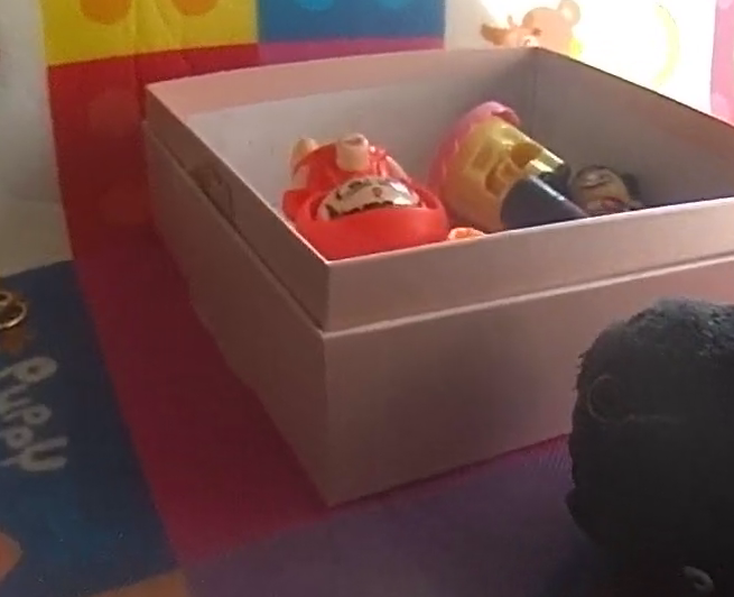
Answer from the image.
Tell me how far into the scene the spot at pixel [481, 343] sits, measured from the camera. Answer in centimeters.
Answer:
20.6 cm
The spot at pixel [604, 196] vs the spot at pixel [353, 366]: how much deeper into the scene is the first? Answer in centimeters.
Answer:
14.1 cm
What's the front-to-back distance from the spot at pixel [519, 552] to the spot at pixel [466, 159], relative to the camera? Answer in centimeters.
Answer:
13.7 cm
